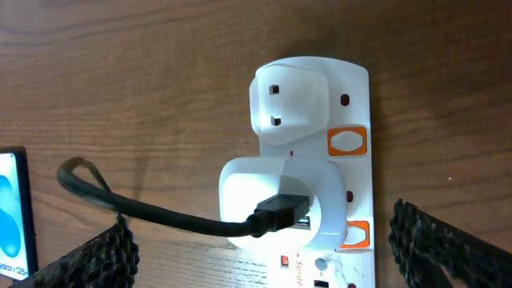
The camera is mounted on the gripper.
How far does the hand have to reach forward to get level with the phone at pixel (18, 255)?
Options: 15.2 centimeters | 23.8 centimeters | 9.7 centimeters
15.2 centimeters
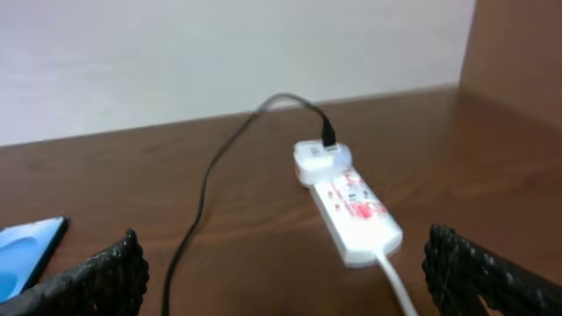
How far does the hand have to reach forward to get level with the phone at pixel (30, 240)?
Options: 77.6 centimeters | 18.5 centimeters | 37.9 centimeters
18.5 centimeters
